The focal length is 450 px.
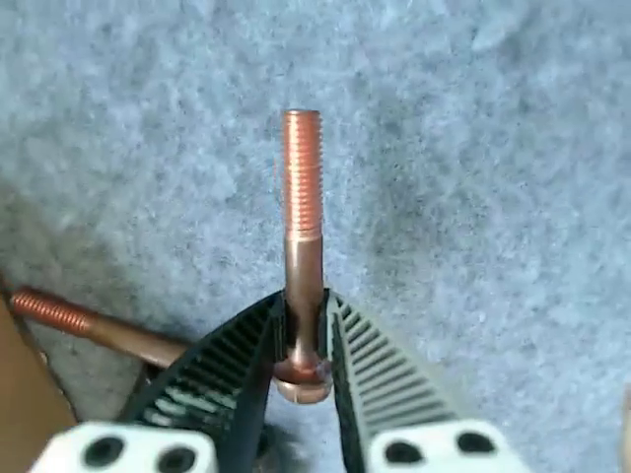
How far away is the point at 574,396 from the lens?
15.8 cm

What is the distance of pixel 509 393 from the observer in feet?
0.518

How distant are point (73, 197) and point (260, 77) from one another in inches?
2.65

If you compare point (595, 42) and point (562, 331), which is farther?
point (562, 331)

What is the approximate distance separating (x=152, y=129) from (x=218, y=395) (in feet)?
0.248

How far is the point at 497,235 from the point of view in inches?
5.26

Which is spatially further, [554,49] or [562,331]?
[562,331]

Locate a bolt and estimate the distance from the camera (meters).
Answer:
(303, 197), 0.109 meters

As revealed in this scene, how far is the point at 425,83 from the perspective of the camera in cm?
11.7

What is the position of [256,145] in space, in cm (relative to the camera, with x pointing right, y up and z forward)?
(-1.5, 2.4, 12.6)

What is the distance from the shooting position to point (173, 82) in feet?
0.393

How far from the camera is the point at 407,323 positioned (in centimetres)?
14.8

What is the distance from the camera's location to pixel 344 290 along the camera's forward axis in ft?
0.472

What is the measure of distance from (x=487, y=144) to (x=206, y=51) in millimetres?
79

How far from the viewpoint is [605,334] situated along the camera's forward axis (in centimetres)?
14.6

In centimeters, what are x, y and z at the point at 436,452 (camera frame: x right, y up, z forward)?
(2.0, -3.5, 7.0)

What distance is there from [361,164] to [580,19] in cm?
6.4
